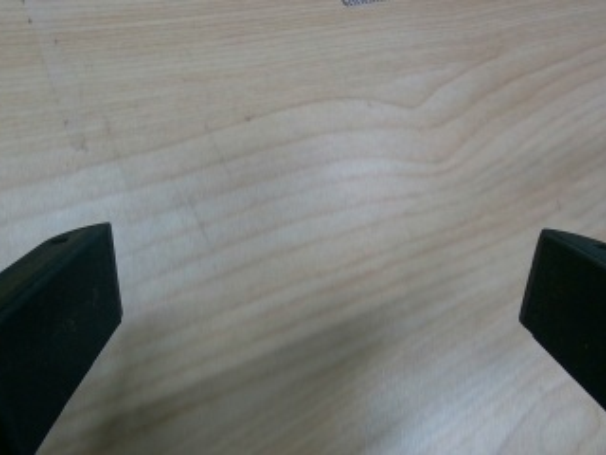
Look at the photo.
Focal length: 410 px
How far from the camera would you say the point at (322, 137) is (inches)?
5.8

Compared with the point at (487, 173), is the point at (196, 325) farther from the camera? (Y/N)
N

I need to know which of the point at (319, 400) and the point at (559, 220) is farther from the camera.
point at (559, 220)

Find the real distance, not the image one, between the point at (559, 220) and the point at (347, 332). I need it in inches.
3.8

